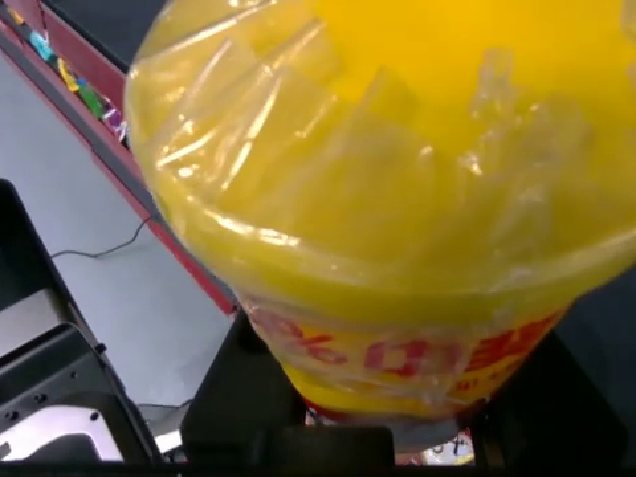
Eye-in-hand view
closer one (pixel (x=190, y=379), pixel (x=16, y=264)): Pixel (x=16, y=264).
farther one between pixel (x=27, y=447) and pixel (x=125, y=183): Pixel (x=125, y=183).
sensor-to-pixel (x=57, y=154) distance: 152 cm.
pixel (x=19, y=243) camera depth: 49 cm.
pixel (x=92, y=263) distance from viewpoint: 136 cm.
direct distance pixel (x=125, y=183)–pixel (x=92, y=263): 27 cm.
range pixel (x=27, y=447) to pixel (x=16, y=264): 19 cm.
